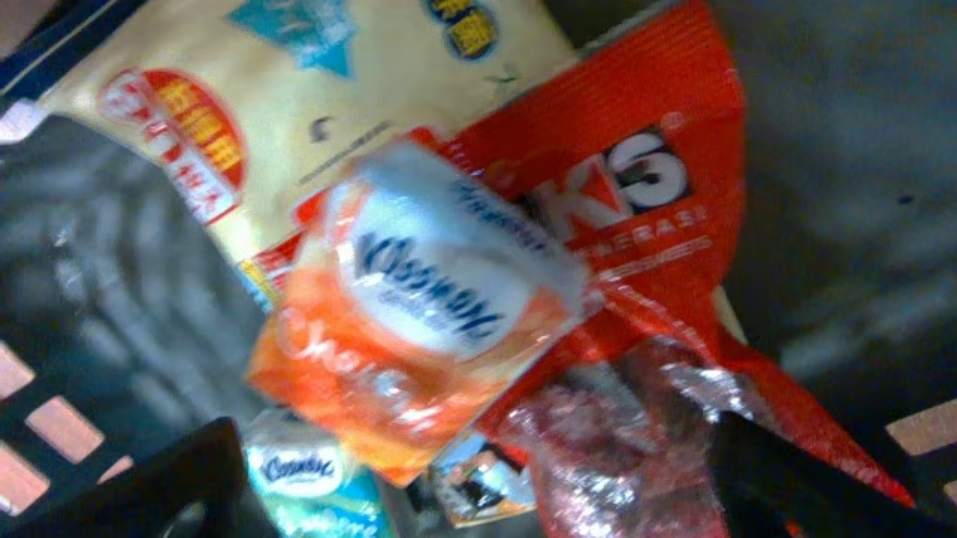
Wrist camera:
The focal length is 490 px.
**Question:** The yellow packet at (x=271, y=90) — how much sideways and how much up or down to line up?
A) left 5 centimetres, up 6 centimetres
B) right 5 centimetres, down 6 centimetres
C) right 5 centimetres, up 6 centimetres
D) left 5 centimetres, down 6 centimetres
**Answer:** A

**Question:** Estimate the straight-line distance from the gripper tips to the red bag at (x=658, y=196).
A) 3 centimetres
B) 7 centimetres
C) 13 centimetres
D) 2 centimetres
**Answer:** B

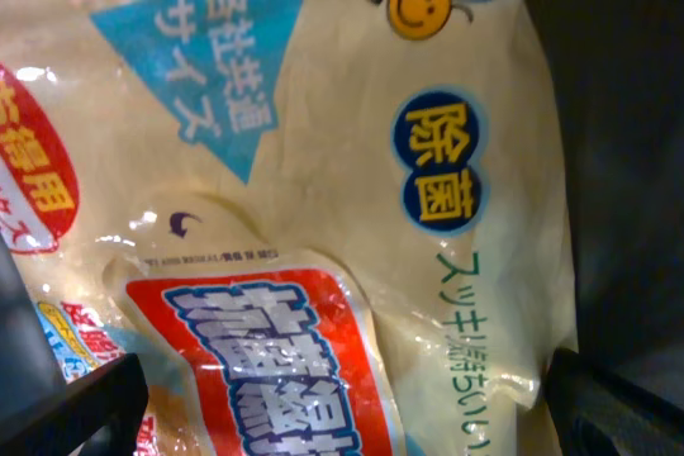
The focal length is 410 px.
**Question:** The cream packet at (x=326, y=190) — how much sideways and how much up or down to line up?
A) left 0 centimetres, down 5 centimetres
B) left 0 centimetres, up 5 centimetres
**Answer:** B

